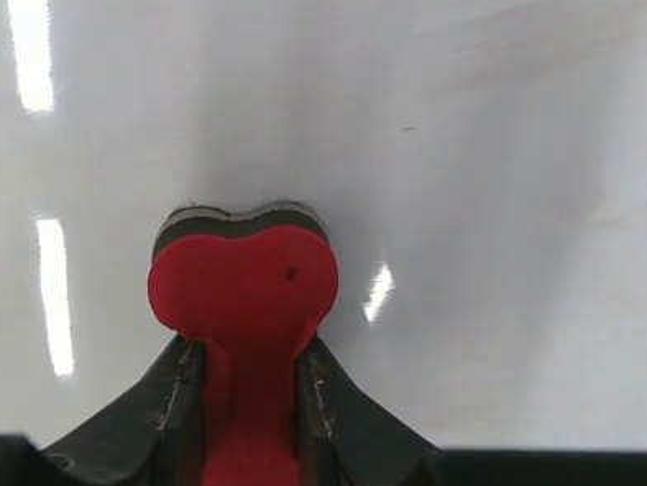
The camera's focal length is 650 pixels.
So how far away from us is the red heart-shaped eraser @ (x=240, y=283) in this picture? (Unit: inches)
4.9 inches
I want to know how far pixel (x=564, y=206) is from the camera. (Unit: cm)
15.1 centimeters
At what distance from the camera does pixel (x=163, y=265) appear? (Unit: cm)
12.4 centimeters
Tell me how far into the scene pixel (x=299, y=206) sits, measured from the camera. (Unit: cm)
13.9 centimeters
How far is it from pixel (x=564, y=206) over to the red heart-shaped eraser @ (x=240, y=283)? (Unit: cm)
7.6 centimeters
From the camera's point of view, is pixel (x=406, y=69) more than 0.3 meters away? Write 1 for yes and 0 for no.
0
